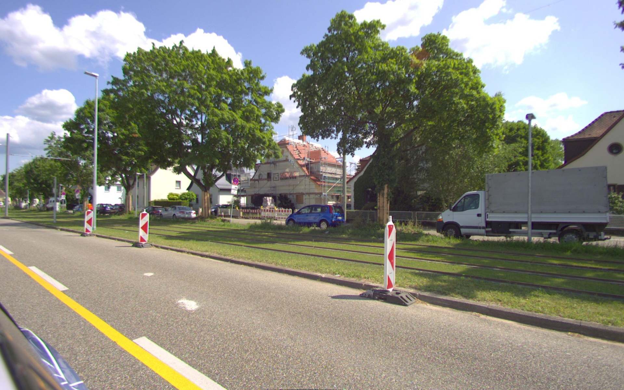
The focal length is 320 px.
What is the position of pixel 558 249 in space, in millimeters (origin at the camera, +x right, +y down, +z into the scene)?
(7933, 1721, 10254)

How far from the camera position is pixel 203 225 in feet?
78.3

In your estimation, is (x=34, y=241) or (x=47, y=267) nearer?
(x=47, y=267)

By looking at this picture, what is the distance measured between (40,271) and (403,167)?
809 inches

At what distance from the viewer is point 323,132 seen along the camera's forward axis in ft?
62.9

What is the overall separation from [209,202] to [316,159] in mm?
16477

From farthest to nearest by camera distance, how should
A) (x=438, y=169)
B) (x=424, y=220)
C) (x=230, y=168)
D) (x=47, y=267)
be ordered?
(x=230, y=168), (x=424, y=220), (x=438, y=169), (x=47, y=267)

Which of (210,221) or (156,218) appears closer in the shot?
(210,221)

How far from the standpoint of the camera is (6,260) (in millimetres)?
8212

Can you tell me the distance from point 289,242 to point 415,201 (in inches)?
539

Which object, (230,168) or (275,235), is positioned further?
(230,168)

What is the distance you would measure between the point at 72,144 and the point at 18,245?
31505 millimetres

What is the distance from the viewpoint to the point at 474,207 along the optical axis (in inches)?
542

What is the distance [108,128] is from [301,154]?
21.2m

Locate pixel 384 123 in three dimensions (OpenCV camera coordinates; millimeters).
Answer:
(3548, -3111, 14862)

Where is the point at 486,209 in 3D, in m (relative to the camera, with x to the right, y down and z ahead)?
(7.38, 0.61, 13.34)

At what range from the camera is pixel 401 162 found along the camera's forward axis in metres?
22.9

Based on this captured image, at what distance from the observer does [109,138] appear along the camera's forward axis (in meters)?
38.5

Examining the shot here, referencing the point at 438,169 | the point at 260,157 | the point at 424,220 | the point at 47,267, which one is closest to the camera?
the point at 47,267

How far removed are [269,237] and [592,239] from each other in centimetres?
1175

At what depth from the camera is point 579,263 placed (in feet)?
27.3

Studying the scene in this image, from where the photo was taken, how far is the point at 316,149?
46.2m

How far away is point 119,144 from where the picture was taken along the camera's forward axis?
36733 mm
